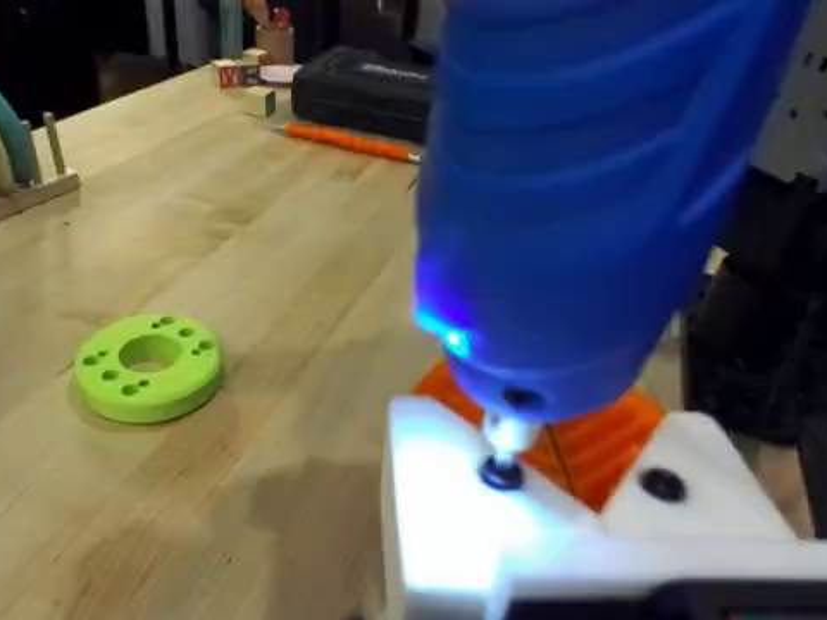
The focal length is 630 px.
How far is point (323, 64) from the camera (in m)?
0.813
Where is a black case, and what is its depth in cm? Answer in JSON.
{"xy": [357, 92], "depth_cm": 77.0}
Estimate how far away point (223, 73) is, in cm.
89.1
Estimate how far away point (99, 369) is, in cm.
37.7
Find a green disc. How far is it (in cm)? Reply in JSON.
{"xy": [147, 367], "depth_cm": 40.5}
